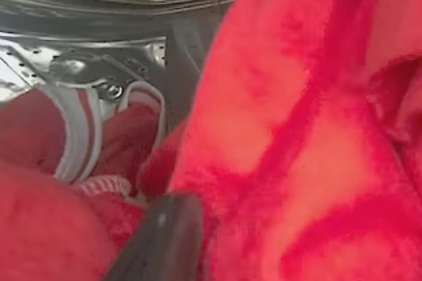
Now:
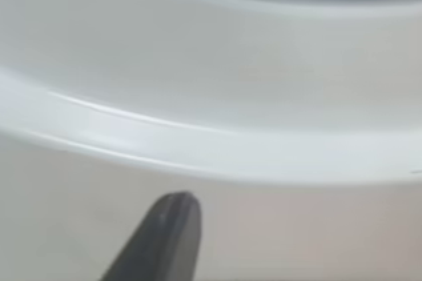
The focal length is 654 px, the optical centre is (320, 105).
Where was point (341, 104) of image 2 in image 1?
out of view
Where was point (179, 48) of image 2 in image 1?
out of view
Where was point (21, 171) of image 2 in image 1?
out of view
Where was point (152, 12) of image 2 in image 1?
out of view
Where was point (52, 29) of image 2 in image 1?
out of view
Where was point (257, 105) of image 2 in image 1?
out of view
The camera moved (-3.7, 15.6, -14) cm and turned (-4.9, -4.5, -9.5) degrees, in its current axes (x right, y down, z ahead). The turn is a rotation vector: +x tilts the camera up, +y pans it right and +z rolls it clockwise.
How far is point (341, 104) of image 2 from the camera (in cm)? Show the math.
Match in image 1: out of view, so can't triangulate
Depth by eye ≈ 25.2 cm
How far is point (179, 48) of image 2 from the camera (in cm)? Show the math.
Match in image 1: out of view, so can't triangulate
Depth by eye ≈ 23.2 cm
